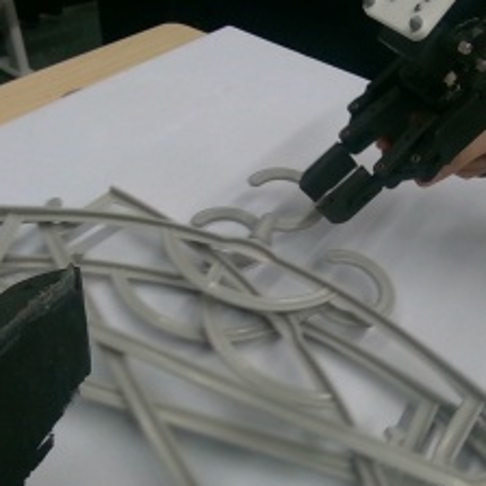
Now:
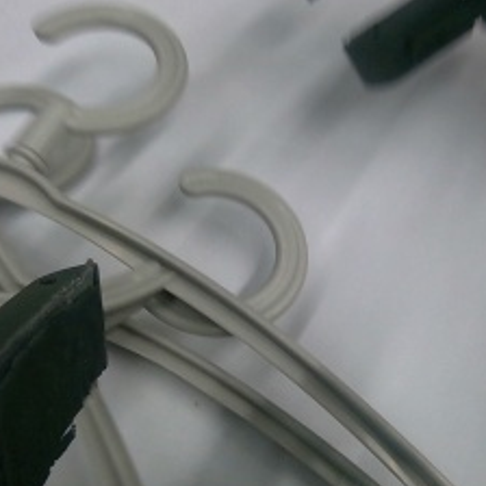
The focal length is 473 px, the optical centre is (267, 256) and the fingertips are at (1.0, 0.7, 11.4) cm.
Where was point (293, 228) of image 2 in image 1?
[388, 281]
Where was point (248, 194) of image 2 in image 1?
[362, 263]
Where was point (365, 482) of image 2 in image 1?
[438, 395]
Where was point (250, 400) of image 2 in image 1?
[374, 357]
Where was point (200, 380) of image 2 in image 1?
[347, 349]
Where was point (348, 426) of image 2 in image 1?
[428, 365]
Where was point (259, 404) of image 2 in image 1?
[379, 359]
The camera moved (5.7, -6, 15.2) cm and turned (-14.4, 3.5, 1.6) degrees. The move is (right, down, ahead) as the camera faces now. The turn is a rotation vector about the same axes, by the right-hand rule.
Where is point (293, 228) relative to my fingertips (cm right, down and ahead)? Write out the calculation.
In image 1: (388, 281)
Lens distortion: small
Corrected for the turn = (388, 281) rotated by (14.4, -3.5, -1.6) degrees = (359, 158)
Shift in y = 158 - 228 = -70 px
Pixels from centre = 158 - 256 = -98 px
Depth = (focal length · move down - pixels from centre · move ahead) / shift = (473 · (-6) - (-98) · 15.2) / (-70) = (-2838 - (-1489.6)) / (-70) = -1348.4 / (-70) = 19.3 cm
Right of the camera = (x - centre x) · depth / focal length = (293 - 267) · 19.3 / 473 = 1.1 cm
Down from the camera = (y - centre y) · depth / focal length = (228 - 256) · 19.3 / 473 = -1.1 cm
From the fingertips = (right, down, depth) - fingertips = (1.1, -1.1, 19.3) - (1.0, 0.7, 11.4) = (0.1, -1.8, 7.9) cm
Would closing now pinch that exact spot? no
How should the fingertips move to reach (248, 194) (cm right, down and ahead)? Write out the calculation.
In image 1: (362, 263)
Lens distortion: small
Corrected for the turn = (362, 263) rotated by (14.4, -3.5, -1.6) degrees = (333, 140)
Shift in x = 333 - 248 = 85 px
Pixels from centre = 333 - 267 = 66 px
Depth = (focal length · move right - pixels from centre · move ahead) / shift = (473 · 5.7 - 66 · 15.2) / 85 = (2696.1 - 1003.2) / 85 = 1692.9 / 85 = 19.9 cm
Right of the camera = (x - centre x) · depth / focal length = (248 - 267) · 19.9 / 473 = -0.8 cm
Down from the camera = (y - centre y) · depth / focal length = (194 - 256) · 19.9 / 473 = -2.6 cm
From the fingertips = (right, down, depth) - fingertips = (-0.8, -2.6, 19.9) - (1.0, 0.7, 11.4) = (-1.8, -3.3, 8.5) cm
Would closing now pinch that exact spot? no
